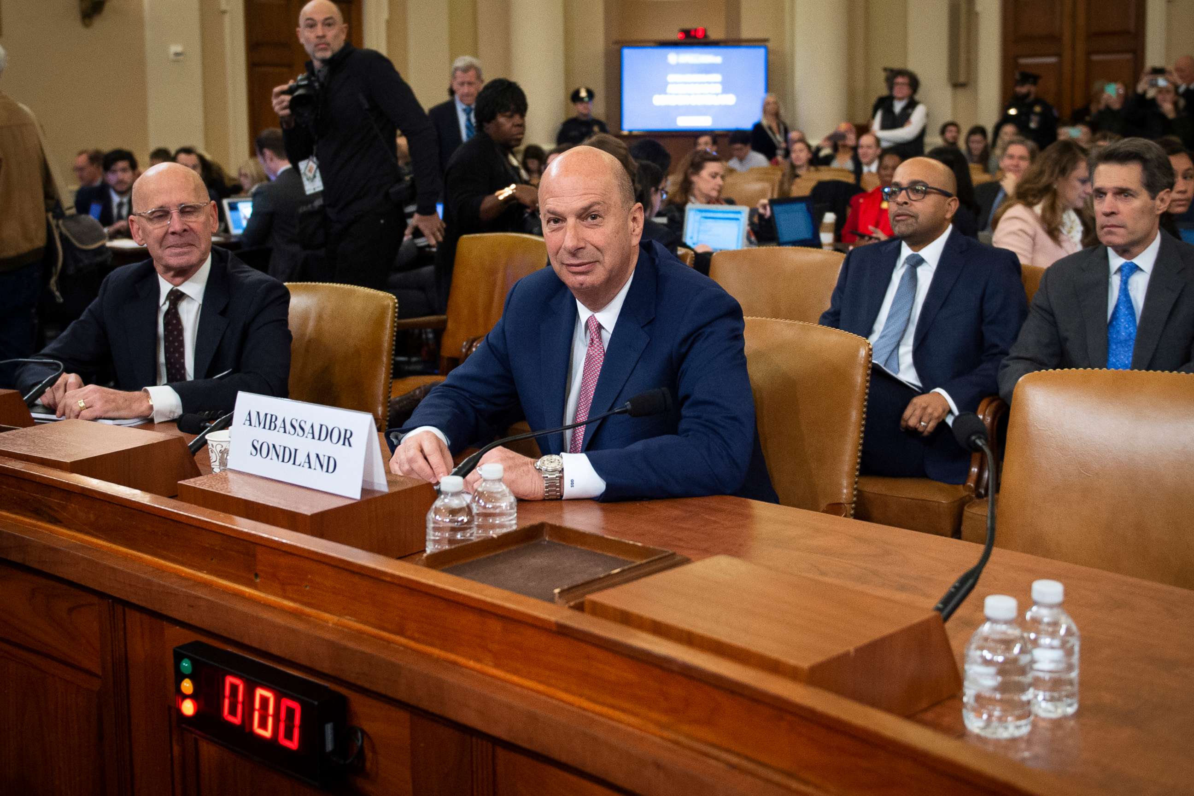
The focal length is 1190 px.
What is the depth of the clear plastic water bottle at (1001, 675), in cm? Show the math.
Edge pixels: (1000, 595), (996, 738)
Actual size across the line of sight ≈ 12.3 cm
Apparent size = √((1000 − 996)² + (738 − 595)²) = 143 px
Distance from the camera = focal length × actual size / apparent size = 1190 × 12.3 / 143 = 102.4 cm
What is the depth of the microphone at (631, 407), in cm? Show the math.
Edge pixels: (453, 468), (674, 399)
Actual size across the line of sight ≈ 33.8 cm
Apparent size = √((674 − 453)² + (468 − 399)²) = 232 px
Distance from the camera = focal length × actual size / apparent size = 1190 × 33.8 / 232 = 173.4 cm
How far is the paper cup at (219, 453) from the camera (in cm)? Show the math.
Edge pixels: (216, 430), (224, 469)
Actual size across the line of sight ≈ 6.2 cm
Apparent size = √((224 − 216)² + (469 − 430)²) = 40 px
Distance from the camera = focal length × actual size / apparent size = 1190 × 6.2 / 40 = 184.4 cm
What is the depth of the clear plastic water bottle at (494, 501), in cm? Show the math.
Edge pixels: (488, 463), (498, 535)
Actual size across the line of sight ≈ 9.7 cm
Apparent size = √((498 − 488)² + (535 − 463)²) = 73 px
Distance from the camera = focal length × actual size / apparent size = 1190 × 9.7 / 73 = 158.1 cm
